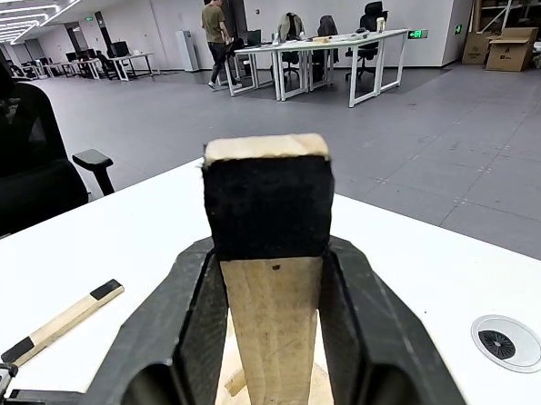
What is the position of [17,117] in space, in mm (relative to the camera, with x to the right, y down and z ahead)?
(-917, -307, 1035)

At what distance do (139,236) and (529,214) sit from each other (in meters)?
1.89

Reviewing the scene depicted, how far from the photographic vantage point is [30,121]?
106.2 cm

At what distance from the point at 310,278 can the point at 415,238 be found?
35.1cm

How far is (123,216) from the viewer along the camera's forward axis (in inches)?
21.33

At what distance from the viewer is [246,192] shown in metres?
0.07

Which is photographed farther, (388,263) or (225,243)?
(388,263)

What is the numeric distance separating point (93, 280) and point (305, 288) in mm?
423

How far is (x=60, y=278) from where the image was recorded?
0.41 meters

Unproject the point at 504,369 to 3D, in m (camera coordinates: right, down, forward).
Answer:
(0.201, 0.143, 0.222)

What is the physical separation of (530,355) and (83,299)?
1.579 ft

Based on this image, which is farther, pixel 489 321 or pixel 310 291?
pixel 489 321

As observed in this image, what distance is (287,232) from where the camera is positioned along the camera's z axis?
7.2 cm

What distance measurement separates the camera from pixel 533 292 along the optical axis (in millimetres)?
278

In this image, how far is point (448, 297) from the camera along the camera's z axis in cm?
29.0

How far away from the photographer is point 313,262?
0.249ft

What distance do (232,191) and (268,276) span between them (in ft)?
0.09

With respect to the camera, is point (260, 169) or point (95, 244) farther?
point (95, 244)

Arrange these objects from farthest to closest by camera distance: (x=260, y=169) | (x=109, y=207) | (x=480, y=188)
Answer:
1. (x=480, y=188)
2. (x=109, y=207)
3. (x=260, y=169)

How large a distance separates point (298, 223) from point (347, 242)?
1.8cm

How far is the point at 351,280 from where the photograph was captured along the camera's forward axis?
0.07 metres

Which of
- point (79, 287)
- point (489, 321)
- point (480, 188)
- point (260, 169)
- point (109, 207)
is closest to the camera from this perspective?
point (260, 169)

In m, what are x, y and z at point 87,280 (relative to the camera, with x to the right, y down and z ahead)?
(-0.265, 0.113, 0.399)
